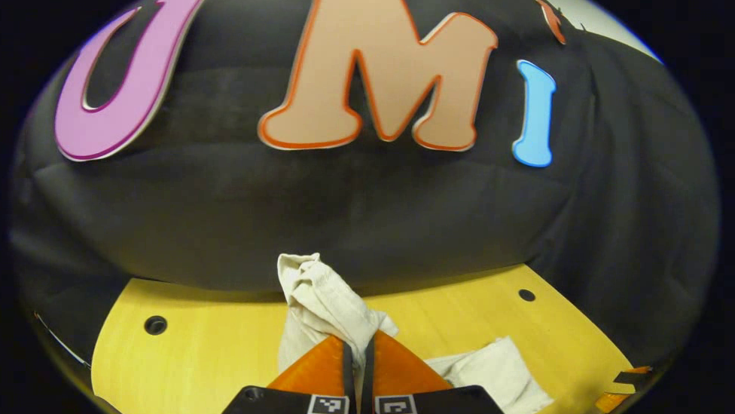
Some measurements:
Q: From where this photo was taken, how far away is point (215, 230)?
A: 268mm
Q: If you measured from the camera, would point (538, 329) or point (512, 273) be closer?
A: Point (538, 329)
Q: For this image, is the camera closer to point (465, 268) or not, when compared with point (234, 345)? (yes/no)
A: No
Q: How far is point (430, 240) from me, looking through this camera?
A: 422mm
